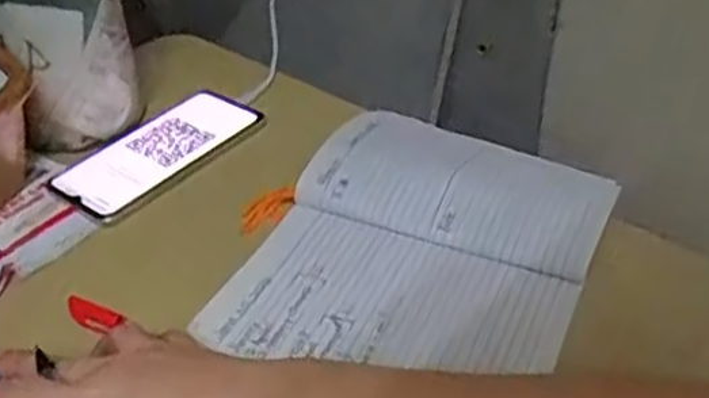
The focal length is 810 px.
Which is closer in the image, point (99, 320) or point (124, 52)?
point (99, 320)

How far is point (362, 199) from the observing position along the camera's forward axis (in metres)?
0.53

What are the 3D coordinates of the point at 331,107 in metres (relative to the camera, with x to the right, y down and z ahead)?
(-0.019, -0.076, 0.676)

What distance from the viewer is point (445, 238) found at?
510mm

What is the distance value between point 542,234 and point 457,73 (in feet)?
2.40

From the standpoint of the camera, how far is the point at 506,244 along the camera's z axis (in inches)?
19.76

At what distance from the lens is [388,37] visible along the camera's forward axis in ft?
4.18

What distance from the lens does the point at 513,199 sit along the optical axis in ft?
1.75

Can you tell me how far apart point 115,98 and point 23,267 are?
0.15 m

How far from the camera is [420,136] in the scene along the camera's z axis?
0.60 meters

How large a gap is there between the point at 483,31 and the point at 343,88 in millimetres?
416

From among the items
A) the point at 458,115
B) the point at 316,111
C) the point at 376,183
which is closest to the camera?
the point at 376,183

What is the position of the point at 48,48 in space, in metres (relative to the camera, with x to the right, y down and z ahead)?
(-0.211, -0.104, 0.559)

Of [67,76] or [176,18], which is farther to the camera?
[176,18]

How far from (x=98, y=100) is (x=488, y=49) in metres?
0.66

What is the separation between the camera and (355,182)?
1.763 ft

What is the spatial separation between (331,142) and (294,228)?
0.240 ft

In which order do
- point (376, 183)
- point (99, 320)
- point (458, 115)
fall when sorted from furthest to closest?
point (458, 115) > point (376, 183) > point (99, 320)

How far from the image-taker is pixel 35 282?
20.06 inches

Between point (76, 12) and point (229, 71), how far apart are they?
170 mm

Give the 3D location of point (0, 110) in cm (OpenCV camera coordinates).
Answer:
(-22.6, -5.7, 52.0)

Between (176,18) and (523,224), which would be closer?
(523,224)

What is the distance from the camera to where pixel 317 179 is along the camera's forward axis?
1.801ft
